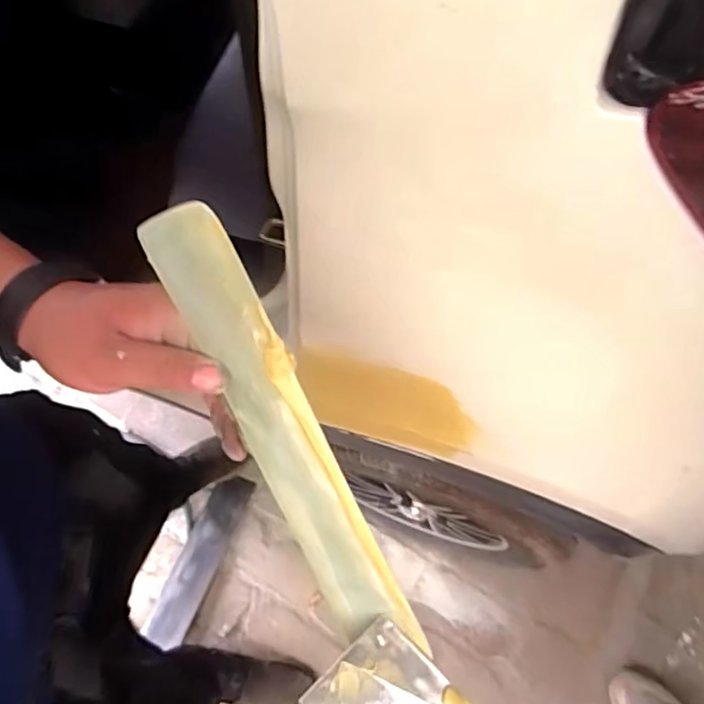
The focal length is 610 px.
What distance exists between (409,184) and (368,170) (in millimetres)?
33

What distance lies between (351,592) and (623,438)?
0.348 meters

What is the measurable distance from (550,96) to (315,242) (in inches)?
8.52

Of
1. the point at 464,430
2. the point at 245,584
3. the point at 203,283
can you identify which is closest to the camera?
the point at 203,283

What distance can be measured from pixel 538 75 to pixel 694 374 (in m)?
0.320

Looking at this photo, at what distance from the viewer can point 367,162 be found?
0.458m

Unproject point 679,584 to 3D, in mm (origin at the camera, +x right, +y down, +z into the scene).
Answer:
(692, 492, 1288)

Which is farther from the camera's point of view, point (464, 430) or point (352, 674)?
point (464, 430)

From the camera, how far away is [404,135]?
437 millimetres

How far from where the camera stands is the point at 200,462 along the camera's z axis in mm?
1406

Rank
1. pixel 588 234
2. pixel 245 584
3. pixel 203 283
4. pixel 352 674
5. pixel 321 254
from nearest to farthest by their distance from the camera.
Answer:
pixel 203 283 → pixel 352 674 → pixel 588 234 → pixel 321 254 → pixel 245 584

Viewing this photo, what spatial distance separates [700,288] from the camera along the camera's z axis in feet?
1.586

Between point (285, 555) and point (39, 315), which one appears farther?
point (285, 555)

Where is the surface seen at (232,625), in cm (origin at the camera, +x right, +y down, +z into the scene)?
(-25.8, 59.1, 131.5)

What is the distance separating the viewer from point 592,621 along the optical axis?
127.3cm

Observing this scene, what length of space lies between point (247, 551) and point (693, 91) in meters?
1.263

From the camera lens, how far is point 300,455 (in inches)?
13.98

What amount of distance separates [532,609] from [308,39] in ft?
4.005

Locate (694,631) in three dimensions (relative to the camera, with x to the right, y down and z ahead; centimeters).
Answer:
(68.8, 56.2, 122.5)

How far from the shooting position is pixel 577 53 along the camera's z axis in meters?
0.367

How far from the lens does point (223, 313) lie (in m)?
0.339

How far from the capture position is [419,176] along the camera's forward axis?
457 mm

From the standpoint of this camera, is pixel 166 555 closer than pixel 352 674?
No
